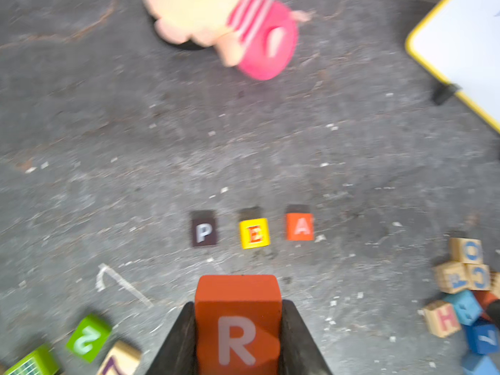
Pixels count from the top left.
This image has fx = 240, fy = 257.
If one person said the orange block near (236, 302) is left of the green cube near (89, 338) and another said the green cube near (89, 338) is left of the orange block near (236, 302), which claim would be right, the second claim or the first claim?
The second claim.
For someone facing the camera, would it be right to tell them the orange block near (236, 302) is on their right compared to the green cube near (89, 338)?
No.
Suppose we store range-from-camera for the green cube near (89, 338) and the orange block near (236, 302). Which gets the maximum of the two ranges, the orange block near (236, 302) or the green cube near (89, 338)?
The green cube.
